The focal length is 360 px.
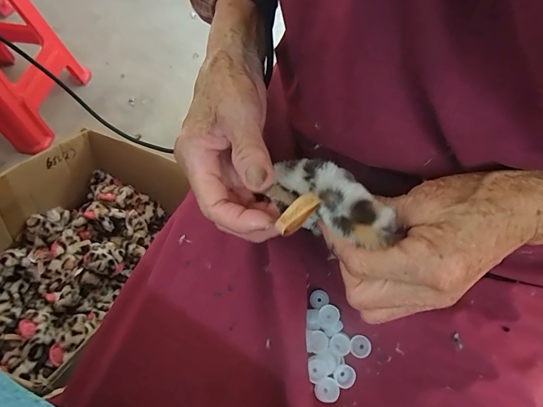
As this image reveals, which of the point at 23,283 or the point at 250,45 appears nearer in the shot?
the point at 250,45

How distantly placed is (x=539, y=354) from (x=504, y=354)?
35mm

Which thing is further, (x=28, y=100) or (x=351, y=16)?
(x=28, y=100)

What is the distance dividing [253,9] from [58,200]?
2.527 ft

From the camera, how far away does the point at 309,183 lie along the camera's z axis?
0.22 metres

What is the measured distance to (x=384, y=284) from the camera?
210mm

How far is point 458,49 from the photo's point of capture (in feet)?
0.55

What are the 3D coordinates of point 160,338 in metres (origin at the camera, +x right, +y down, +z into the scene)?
(-0.084, 0.102, 0.274)

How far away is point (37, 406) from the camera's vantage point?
0.15m

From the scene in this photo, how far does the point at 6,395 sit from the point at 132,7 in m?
1.63

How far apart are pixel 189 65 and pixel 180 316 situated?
1.21 meters

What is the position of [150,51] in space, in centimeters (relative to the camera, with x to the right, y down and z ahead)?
(-44.6, -56.4, 133.4)

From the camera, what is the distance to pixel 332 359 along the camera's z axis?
28.3 cm

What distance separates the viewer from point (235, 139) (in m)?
0.23

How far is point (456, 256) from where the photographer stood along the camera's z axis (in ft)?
0.60

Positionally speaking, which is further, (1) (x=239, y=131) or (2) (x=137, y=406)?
(2) (x=137, y=406)

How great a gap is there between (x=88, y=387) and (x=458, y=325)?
0.27m

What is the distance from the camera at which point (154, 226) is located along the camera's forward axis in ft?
3.02

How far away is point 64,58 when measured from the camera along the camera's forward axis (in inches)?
44.51

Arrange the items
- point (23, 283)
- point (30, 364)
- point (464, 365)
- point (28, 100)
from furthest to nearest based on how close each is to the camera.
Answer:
point (28, 100), point (23, 283), point (30, 364), point (464, 365)

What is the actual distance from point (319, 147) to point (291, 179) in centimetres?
7.4

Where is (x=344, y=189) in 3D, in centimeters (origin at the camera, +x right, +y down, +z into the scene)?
(4.2, -0.8, 20.6)

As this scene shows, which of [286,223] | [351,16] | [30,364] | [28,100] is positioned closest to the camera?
[351,16]
